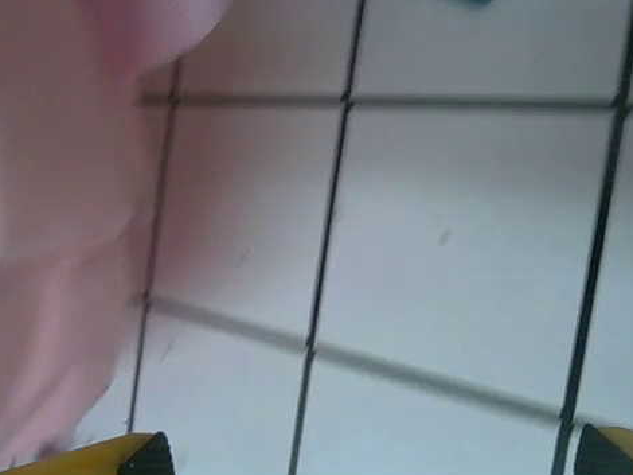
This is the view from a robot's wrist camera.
<question>Depth of point [372, 369] from the viewer?</question>
<answer>about 20 cm</answer>
<question>Does point [612, 207] fall at a range of less than 6 cm from the camera? Write 1 for yes and 0 for no.</question>
<answer>0</answer>
<question>Does point [406, 382] lie beyond 40 cm of the camera? Write 1 for yes and 0 for no.</question>
<answer>0</answer>
<question>camera to point [476, 65] distance pls</question>
<answer>about 18 cm</answer>
